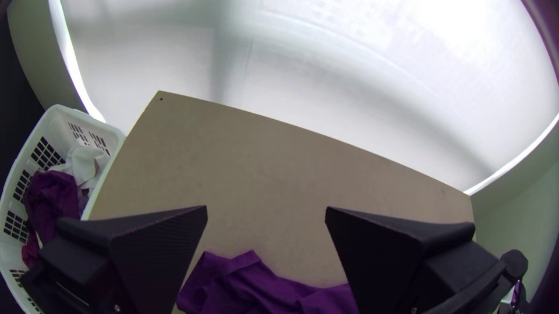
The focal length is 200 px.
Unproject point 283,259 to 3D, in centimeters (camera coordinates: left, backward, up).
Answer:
(-2.9, -30.0, -16.1)

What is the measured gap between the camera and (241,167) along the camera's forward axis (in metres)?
0.366

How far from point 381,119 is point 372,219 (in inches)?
19.60

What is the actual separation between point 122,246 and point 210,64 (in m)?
0.453

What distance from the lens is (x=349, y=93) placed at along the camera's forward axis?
42.4 cm

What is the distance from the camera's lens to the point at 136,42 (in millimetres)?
346

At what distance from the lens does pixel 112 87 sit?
1.566 ft

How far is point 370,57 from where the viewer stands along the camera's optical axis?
332 millimetres

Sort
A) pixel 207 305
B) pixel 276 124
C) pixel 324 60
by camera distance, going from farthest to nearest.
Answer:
pixel 276 124 → pixel 324 60 → pixel 207 305

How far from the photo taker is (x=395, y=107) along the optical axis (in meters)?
0.419

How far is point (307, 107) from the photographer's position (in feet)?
1.598

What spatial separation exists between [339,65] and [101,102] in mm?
792

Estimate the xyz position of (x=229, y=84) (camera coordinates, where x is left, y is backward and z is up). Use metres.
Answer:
(0.088, -0.460, 0.188)

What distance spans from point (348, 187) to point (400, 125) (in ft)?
0.868

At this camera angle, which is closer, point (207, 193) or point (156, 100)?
point (207, 193)

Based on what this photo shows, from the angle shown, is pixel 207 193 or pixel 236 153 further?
pixel 236 153

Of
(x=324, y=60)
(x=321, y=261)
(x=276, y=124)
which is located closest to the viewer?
(x=321, y=261)

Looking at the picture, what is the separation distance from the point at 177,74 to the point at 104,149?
0.278 m

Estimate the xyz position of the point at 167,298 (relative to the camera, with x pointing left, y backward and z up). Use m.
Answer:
(0.040, -0.061, -0.056)

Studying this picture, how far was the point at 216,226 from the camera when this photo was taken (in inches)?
11.96

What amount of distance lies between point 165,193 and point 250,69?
31.2 cm

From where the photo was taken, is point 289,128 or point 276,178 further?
point 289,128

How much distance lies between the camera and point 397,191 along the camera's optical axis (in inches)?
16.73
